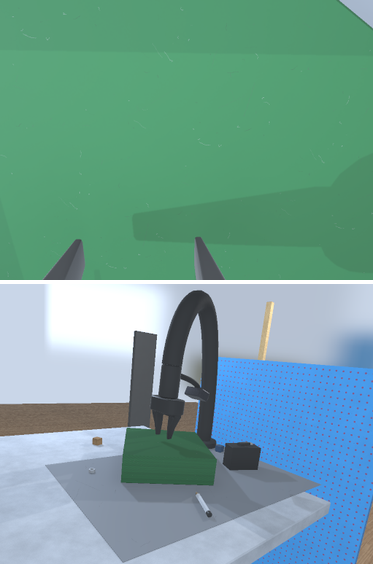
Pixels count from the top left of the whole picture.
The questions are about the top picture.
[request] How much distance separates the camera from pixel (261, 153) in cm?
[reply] 12.6cm
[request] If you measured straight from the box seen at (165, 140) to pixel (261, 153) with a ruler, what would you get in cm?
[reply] 3.8cm
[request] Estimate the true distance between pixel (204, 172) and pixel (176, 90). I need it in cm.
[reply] 3.5cm
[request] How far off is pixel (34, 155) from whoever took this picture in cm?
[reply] 12.1cm
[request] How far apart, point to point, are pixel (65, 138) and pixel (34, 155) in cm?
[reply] 1.5cm
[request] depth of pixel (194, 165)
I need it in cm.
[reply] 12.7cm
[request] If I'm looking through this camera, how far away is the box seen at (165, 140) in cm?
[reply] 12.2cm
